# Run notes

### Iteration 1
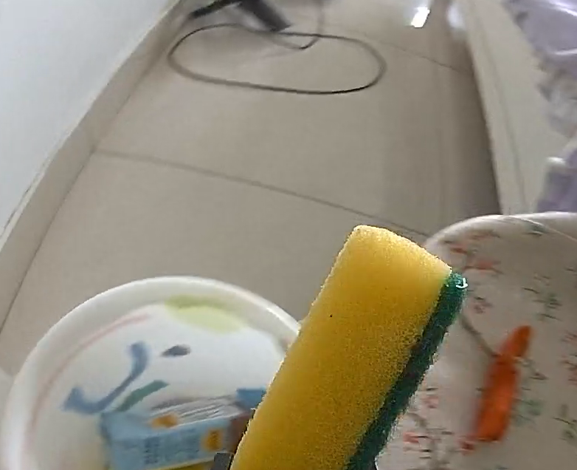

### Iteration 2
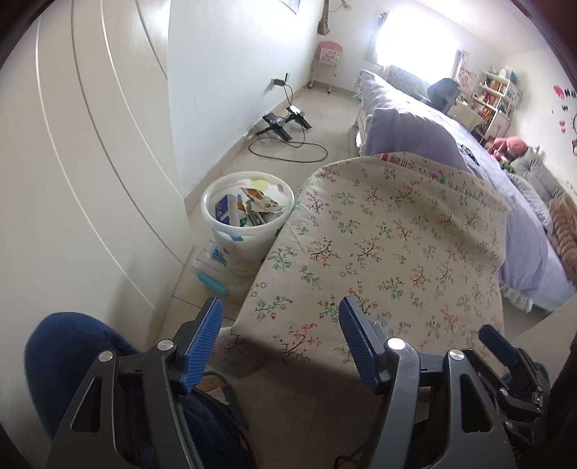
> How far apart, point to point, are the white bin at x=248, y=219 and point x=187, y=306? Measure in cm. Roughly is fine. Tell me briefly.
About 32 cm apart.
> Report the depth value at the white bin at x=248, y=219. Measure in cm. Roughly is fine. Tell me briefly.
45 cm, roughly.
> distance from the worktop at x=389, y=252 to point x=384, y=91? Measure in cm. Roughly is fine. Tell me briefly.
Somewhere around 107 cm.
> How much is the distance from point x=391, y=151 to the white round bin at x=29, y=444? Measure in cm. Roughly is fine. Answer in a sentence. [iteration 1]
It comes to 74 cm.
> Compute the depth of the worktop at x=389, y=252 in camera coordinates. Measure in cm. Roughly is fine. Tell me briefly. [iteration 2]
Estimated at 38 cm.
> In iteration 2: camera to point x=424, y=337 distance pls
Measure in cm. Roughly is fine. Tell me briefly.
Roughly 28 cm.
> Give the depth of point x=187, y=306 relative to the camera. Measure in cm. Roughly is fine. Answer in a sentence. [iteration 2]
Point x=187, y=306 sits about 57 cm away.
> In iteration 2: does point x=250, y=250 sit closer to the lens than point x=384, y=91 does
yes
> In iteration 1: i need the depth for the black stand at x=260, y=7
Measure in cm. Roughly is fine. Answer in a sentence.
I'd estimate 92 cm.
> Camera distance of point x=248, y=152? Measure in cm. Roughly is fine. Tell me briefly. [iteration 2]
Depth: 109 cm.
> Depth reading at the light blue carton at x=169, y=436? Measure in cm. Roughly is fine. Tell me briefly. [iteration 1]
Maybe 28 cm.
